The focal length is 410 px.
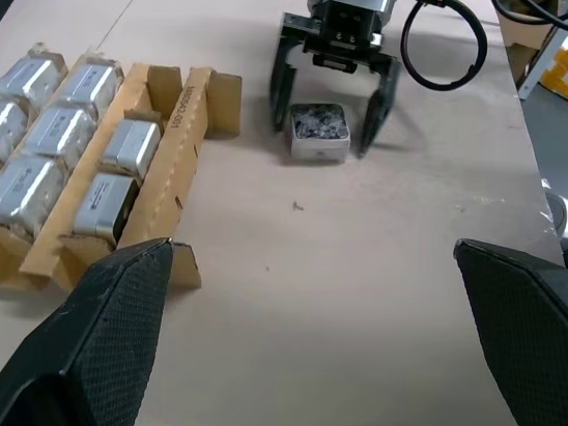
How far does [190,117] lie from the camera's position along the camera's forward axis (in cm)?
26.9

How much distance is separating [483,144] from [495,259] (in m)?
0.274

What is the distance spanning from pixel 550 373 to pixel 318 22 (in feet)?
0.912

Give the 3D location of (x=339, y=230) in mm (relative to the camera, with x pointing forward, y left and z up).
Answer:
(269, -36, -12)

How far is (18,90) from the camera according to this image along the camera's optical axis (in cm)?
26.1

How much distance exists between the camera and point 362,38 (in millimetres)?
285

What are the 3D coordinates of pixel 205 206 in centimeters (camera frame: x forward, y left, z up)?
(27.4, 5.3, 0.4)

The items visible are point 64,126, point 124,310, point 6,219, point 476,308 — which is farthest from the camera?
point 64,126

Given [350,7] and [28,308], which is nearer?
[28,308]

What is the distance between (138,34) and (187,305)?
0.284 meters

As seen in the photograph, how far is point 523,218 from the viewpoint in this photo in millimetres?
287

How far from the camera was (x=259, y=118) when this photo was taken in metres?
0.327

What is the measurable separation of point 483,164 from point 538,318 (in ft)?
0.896

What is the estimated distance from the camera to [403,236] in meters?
0.269

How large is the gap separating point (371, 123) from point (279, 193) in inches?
3.48

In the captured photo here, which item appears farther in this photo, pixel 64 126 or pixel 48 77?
pixel 48 77

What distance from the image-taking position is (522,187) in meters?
0.304

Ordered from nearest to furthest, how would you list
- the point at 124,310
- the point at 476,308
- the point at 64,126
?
the point at 124,310 → the point at 476,308 → the point at 64,126

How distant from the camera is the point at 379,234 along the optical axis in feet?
0.883

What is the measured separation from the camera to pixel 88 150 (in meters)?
0.249

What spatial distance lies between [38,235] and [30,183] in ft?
0.097

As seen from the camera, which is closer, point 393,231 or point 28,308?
point 28,308

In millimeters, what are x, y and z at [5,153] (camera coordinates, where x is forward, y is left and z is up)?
(246, 171, 37)
